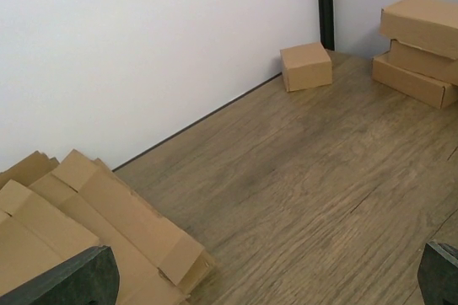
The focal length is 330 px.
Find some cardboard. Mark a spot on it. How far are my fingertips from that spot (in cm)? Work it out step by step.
Where the fingertips would meet: pixel (268, 264), depth ≈ 9.5 cm
Cardboard: pixel (436, 93), depth ≈ 61.9 cm
Ahead = object depth - fingertip depth = 61.9 - 9.5 = 52.4 cm
Right of the fingertips ≈ 32.0 cm
Down from the fingertips ≈ -13.2 cm
Straight-line distance = sqrt(ahead^2 + right^2 + down^2) = sqrt(52.4^2 + 32.0^2 + (-13.2)^2) = 62.8 cm
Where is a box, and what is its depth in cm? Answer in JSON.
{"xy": [449, 29], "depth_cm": 55.0}
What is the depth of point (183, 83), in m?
0.71
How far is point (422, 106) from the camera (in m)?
0.65
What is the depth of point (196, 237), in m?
0.49
